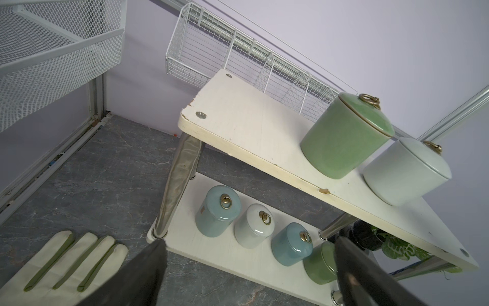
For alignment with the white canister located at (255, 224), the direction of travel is right.
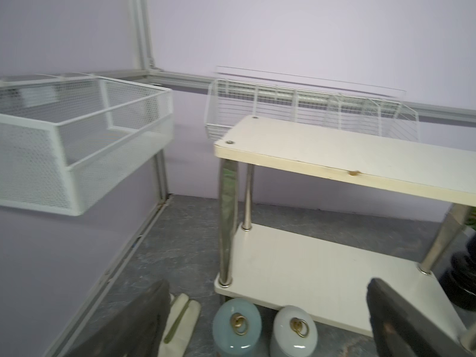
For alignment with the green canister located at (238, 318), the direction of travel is left.
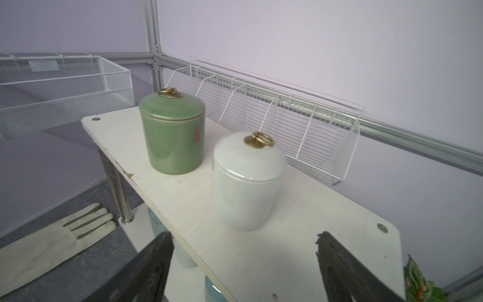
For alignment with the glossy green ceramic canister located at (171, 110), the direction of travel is left.
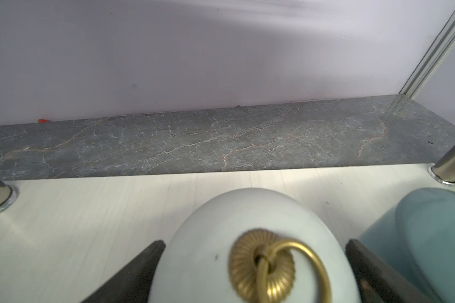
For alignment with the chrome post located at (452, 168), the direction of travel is right.
